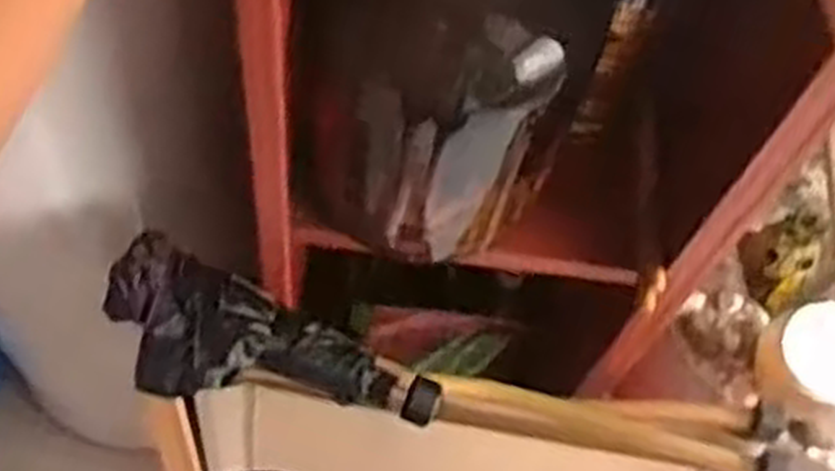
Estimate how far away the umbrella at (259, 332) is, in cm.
81.4
